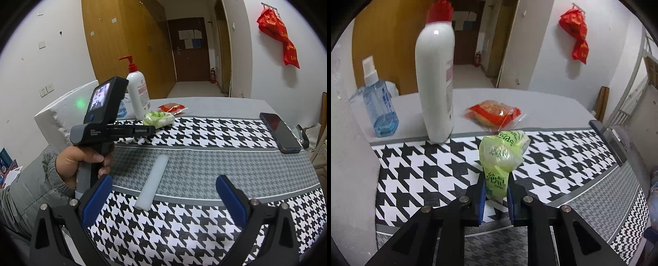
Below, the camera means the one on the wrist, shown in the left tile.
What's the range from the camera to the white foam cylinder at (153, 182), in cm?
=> roughly 19.3cm
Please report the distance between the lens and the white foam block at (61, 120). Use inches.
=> roughly 7.9in
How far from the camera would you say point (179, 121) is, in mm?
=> roughly 341mm
